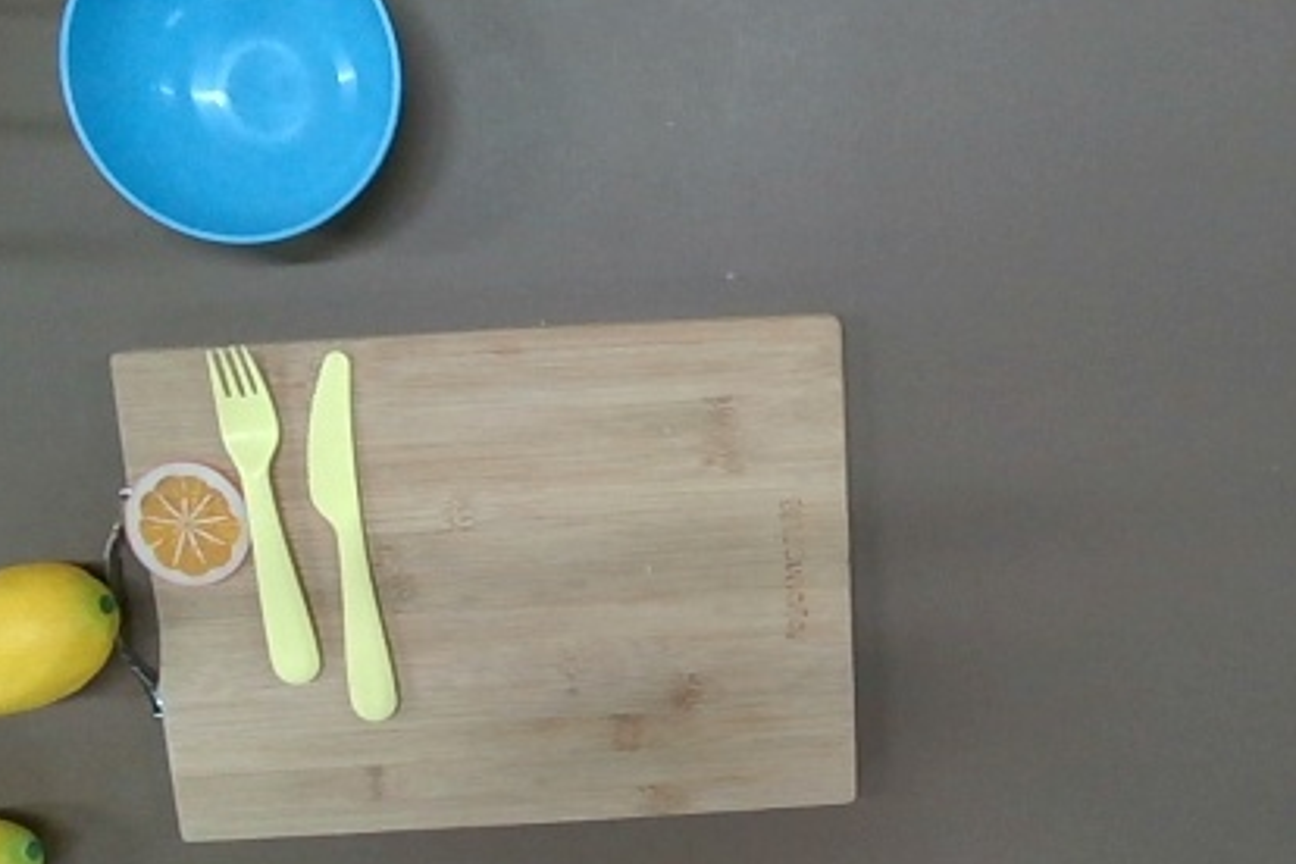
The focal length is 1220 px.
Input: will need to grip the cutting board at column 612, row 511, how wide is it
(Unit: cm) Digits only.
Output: 32.5
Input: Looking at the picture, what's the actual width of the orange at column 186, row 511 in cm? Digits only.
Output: 5.5
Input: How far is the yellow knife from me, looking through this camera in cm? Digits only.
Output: 55.3
